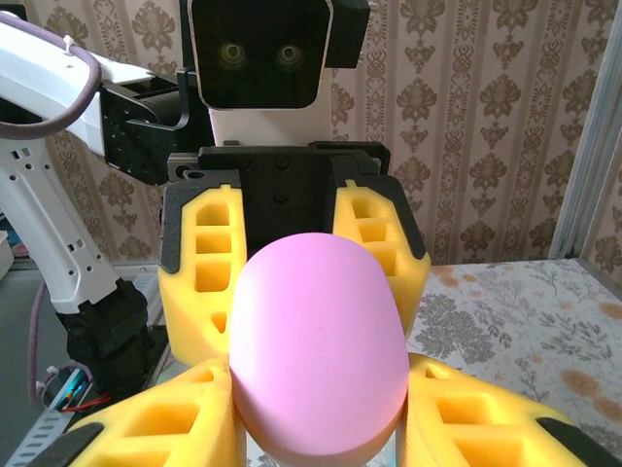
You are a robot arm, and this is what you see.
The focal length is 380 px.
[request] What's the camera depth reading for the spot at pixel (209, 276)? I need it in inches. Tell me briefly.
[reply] Maybe 4.4 inches.
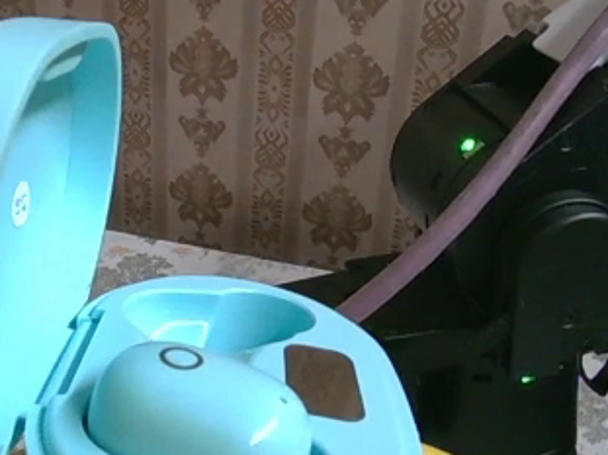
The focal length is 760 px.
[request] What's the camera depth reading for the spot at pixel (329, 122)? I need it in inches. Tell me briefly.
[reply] Maybe 28.0 inches.
